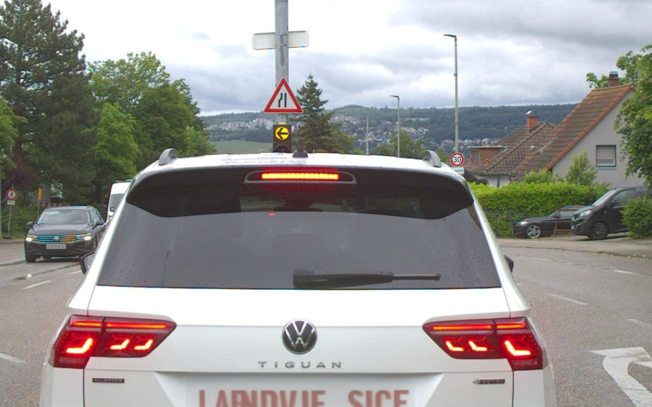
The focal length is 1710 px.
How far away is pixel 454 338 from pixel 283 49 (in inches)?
1198

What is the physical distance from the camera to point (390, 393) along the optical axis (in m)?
5.40

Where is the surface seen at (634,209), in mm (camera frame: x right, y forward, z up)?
(11046, 61305, -218)

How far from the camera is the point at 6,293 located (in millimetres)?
28098

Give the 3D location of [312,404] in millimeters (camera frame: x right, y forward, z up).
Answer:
(-42, 5430, -634)

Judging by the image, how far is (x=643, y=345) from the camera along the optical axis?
17.4 metres

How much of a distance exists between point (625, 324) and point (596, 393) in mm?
7406

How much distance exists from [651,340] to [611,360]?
8.58 ft

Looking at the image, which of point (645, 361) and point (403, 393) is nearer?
point (403, 393)

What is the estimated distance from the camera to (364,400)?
540cm

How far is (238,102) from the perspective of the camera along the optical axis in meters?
35.5

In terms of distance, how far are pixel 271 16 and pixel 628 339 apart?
60.5 feet

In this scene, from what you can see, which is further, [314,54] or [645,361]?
[314,54]

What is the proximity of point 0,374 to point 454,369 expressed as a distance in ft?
32.7

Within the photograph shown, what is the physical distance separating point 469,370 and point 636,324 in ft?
51.3

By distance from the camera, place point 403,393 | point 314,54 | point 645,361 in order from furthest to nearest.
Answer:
point 314,54
point 645,361
point 403,393

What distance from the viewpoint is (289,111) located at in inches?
1397

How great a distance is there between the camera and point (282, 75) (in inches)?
1391

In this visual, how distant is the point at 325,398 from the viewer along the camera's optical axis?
17.9 ft

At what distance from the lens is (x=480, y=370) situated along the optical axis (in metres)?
5.43

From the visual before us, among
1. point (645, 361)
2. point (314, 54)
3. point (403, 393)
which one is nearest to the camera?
point (403, 393)

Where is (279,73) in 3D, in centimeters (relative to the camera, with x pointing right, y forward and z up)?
(-96, 3559, 268)
